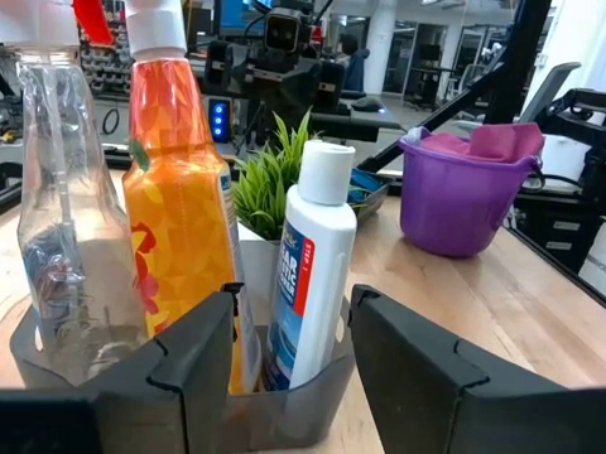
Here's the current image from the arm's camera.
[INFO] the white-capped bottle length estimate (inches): 5.4
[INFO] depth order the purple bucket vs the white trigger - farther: purple bucket
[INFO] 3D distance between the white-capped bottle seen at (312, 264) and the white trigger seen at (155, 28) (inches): 6.1
